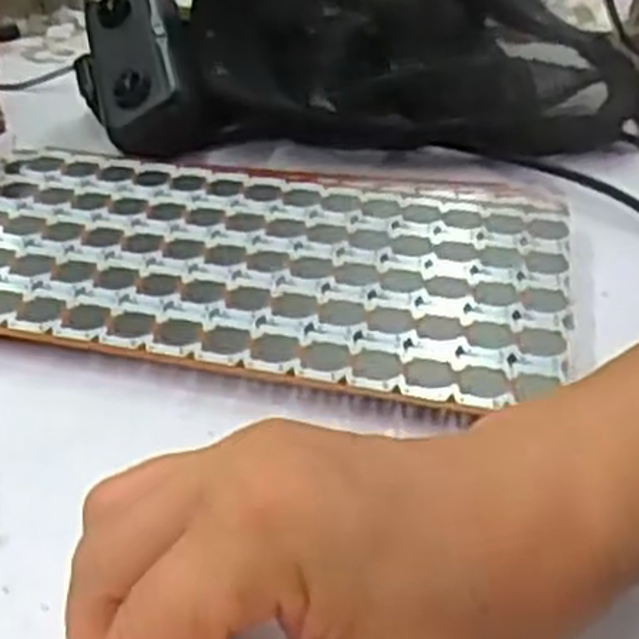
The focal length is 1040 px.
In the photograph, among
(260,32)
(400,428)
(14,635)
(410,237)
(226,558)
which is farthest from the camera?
(260,32)

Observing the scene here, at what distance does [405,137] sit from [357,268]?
0.409 ft

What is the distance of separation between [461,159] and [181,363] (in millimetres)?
229

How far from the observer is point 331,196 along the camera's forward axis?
0.48 metres

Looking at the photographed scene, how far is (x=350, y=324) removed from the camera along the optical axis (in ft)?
1.28

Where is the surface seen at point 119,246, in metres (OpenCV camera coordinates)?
(-0.085, -0.031, 0.433)

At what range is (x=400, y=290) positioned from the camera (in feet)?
1.35

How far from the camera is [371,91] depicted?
54.4 cm

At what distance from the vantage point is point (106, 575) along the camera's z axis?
0.775 ft

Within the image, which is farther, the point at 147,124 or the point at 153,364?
the point at 147,124

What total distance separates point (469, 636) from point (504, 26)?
445 millimetres

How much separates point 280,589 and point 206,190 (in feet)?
0.94

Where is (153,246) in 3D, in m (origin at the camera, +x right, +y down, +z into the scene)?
(-0.070, -0.031, 0.434)

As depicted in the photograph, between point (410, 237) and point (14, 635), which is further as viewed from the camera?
point (410, 237)

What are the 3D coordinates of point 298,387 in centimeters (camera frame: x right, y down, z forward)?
(-0.7, 2.3, 36.1)

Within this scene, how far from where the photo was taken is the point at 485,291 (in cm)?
41.3

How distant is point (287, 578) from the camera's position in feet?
0.71

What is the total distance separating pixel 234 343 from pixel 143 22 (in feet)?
0.74

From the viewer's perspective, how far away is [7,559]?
29.8 centimetres

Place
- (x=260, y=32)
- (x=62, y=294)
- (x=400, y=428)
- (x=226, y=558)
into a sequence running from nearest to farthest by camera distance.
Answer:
(x=226, y=558)
(x=400, y=428)
(x=62, y=294)
(x=260, y=32)

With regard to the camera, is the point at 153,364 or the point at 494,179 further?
the point at 494,179

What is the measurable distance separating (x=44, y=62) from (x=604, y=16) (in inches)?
17.47

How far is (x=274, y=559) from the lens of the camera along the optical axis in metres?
0.22
